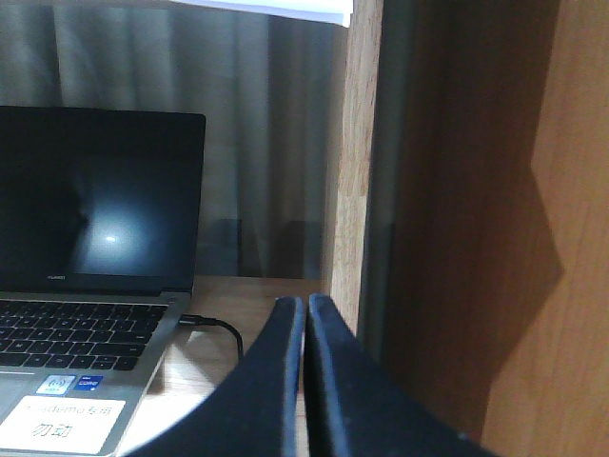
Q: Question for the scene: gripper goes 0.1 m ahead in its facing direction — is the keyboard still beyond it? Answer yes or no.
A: yes
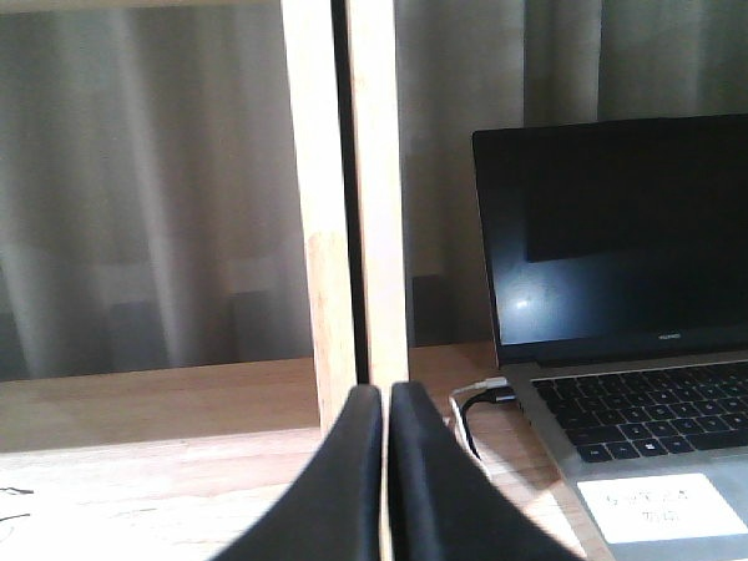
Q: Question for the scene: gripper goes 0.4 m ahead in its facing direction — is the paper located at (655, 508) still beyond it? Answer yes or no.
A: no
